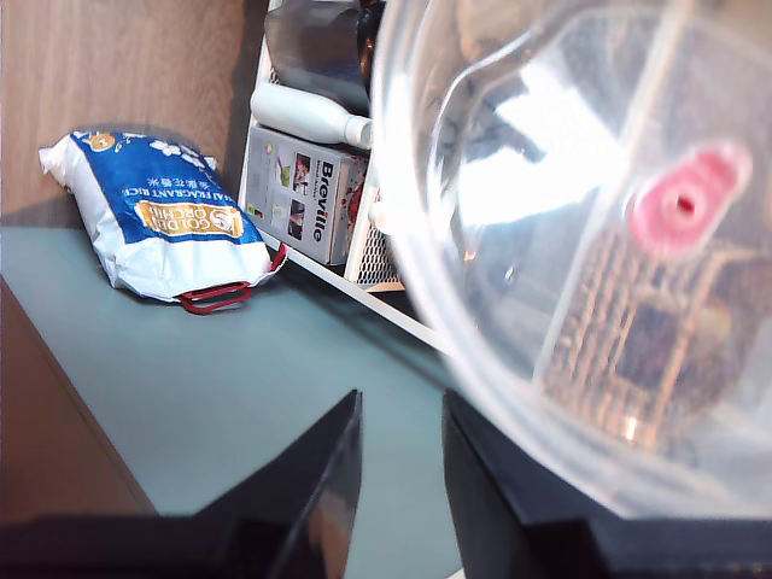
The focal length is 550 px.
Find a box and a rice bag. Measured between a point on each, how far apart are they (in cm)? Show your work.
Box: at (304, 186), depth ≈ 89.4 cm
Rice bag: at (173, 238), depth ≈ 83.6 cm
Gap in the image plane ≈ 21.0 cm
Depth gap = 89.4 − 83.6 = 5.8 cm
Straight-line distance = √(gap in the image plane² + depth gap²) = √(21.0² + 5.8²) = 21.8 cm
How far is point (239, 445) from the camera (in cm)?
52.8
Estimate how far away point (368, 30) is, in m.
0.785
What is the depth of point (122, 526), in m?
0.056
